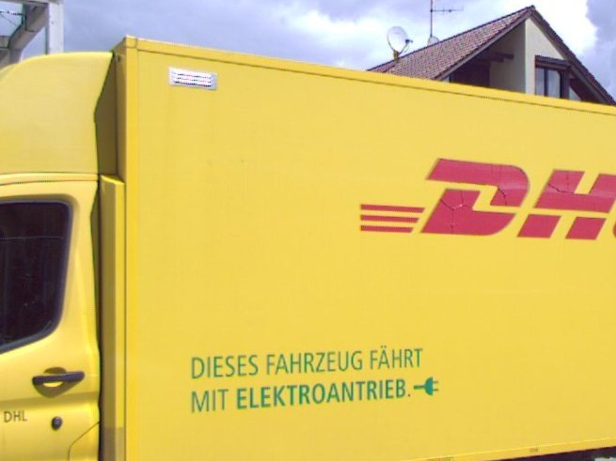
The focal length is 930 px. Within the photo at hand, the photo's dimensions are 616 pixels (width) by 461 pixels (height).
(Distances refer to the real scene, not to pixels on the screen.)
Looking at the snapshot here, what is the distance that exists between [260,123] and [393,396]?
1622 mm

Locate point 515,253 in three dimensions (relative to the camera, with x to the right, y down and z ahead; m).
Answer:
(1.27, 0.14, 5.58)

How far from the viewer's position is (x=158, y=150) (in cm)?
453

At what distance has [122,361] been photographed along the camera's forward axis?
4.42 meters

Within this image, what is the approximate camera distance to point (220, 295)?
183 inches

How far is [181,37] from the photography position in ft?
15.2

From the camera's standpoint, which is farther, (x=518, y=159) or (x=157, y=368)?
(x=518, y=159)

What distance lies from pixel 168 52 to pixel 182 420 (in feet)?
5.66

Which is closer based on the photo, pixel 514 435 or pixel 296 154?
pixel 296 154

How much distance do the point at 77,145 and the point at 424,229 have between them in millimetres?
1959

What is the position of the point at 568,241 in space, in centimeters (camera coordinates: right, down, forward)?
(165, 7, 579)

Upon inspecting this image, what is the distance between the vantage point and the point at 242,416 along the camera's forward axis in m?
4.68

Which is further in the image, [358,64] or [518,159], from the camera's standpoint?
[518,159]

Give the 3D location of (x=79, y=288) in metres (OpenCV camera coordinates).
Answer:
(-1.08, 0.27, 4.43)

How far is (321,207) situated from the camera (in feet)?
16.4

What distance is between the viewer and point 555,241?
5755 millimetres

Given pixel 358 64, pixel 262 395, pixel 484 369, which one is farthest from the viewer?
pixel 484 369

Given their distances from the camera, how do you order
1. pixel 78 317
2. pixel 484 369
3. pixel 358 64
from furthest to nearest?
1. pixel 484 369
2. pixel 358 64
3. pixel 78 317

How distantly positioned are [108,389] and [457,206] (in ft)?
7.41

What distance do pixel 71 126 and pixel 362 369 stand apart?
6.36 feet

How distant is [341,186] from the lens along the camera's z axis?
16.6ft

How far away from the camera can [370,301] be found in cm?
510

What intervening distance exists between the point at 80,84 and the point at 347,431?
218 centimetres
